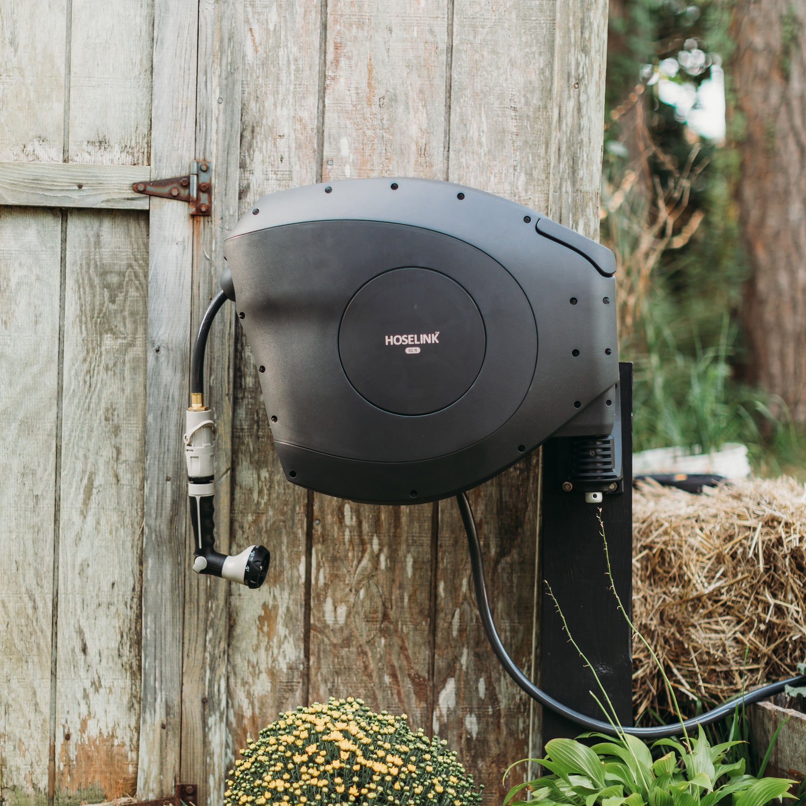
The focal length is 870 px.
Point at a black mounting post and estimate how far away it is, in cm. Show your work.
Position in the image: (587, 581)
Endpoints: (574, 736), (622, 362)
Size in pixels = √((622 − 574)² + (736 − 362)²) = 377 px
Actual size ≈ 53.5 cm
Depth = focal length × actual size ÷ size in pixels = 870 × 53.5 ÷ 377 = 123.5 cm
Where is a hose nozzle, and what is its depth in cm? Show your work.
Position in the image: (206, 509)
Endpoints: (188, 409), (239, 583)
Size in pixels = √((239 − 188)² + (583 − 409)²) = 181 px
Actual size ≈ 24.7 cm
Depth = focal length × actual size ÷ size in pixels = 870 × 24.7 ÷ 181 = 118.7 cm
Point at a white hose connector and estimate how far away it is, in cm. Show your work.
Position in the image: (199, 442)
Endpoints: (198, 410), (201, 477)
Size in pixels = √((201 − 198)² + (477 − 410)²) = 67 px
Actual size ≈ 9.1 cm
Depth = focal length × actual size ÷ size in pixels = 870 × 9.1 ÷ 67 = 118.2 cm
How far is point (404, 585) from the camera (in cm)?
129.9
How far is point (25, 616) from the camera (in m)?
1.290
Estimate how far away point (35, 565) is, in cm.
129.0
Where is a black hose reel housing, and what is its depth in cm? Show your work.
Position in the image: (418, 333)
Endpoints: (228, 294), (615, 362)
Size in pixels = √((615 − 228)² + (362 − 294)²) = 393 px
Actual size ≈ 48.1 cm
Depth = focal length × actual size ÷ size in pixels = 870 × 48.1 ÷ 393 = 106.5 cm
